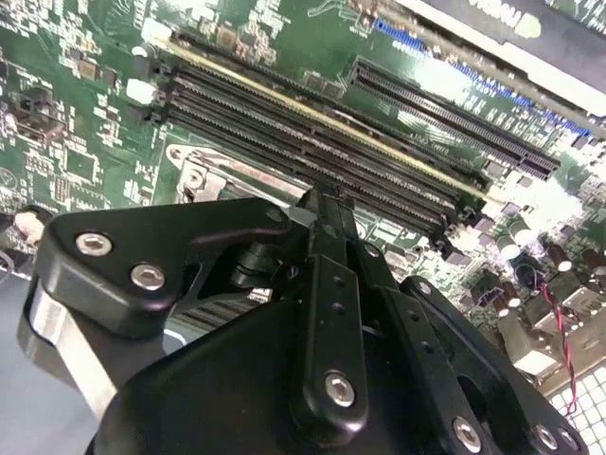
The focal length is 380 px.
Prompt: I'd like the distance from the camera to the point at (535, 181). Measure in m.
Response: 0.160

Prompt: Give the depth of the point at (318, 343) relative to the camera. Measure in m.
Response: 0.069

Prompt: From the camera, how far is the point at (535, 92) in m?
Response: 0.078

Prompt: Compute the depth of the point at (455, 24) in camera coordinates. Measure in m.
Response: 0.073

Prompt: please estimate depth for the point at (217, 20)
Measure in m.
Response: 0.142

Prompt: Which is farther from the spot the photo was taken from, the point at (460, 234) or the point at (126, 216)?
Response: point at (460, 234)

Prompt: Estimate the real-world distance between the point at (217, 20) and the point at (535, 181). Measure in m.
Response: 0.146

